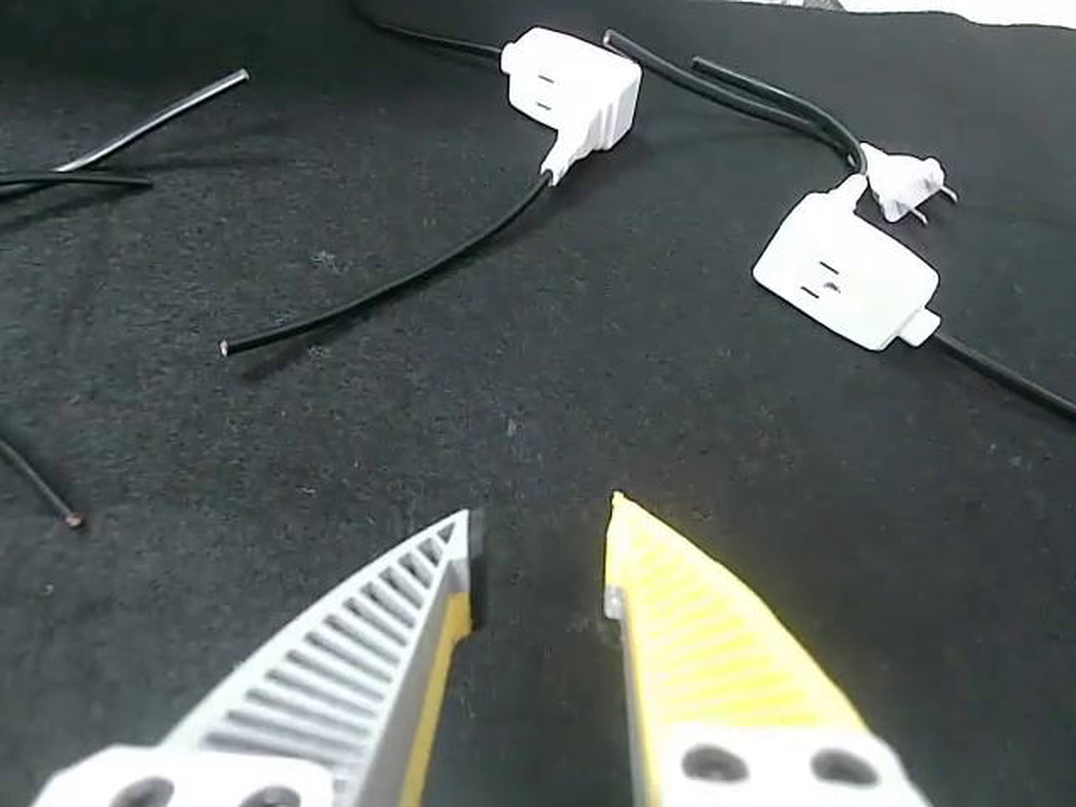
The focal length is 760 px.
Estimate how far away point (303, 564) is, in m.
0.182
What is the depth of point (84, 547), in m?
0.178
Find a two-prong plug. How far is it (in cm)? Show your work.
Location: (900, 177)
Edge pixels: (873, 194), (939, 161)
Apparent size = sqrt((939 - 873)^2 + (194 - 161)^2) = 74 px
Actual size: about 2.8 cm
Distance from the camera = focal length * actual size / apparent size = 760 * 2.8 / 74 = 28.8 cm
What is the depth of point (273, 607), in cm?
17.5
